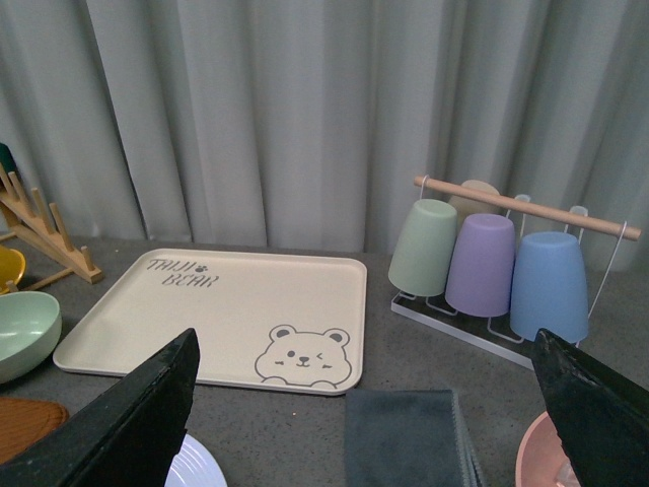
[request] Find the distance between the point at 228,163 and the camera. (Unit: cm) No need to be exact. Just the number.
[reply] 65
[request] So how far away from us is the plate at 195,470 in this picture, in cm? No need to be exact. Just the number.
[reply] 34
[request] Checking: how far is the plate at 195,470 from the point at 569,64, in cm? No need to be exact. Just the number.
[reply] 66
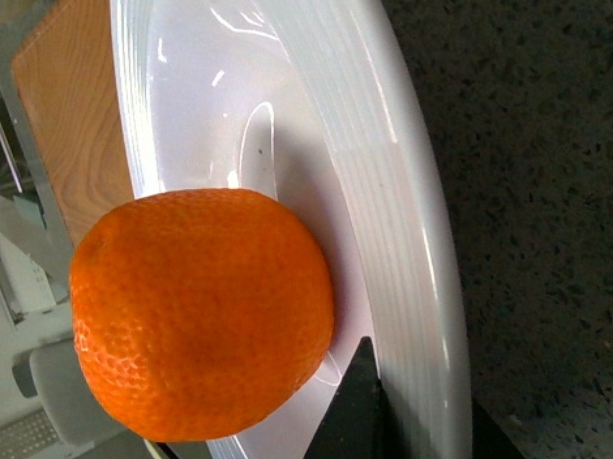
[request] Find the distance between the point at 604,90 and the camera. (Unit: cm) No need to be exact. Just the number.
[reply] 9
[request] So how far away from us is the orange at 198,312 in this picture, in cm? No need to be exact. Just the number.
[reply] 12
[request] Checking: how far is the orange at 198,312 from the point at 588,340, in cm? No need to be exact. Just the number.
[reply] 9
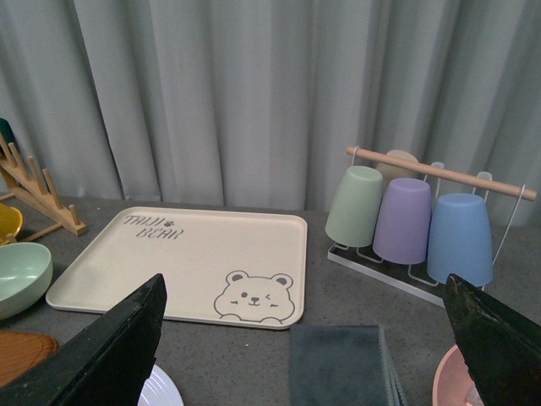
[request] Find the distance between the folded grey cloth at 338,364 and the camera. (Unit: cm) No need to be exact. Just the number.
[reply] 39
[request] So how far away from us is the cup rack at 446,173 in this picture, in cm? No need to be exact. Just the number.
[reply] 46
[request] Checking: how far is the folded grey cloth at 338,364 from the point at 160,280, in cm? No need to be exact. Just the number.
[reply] 35
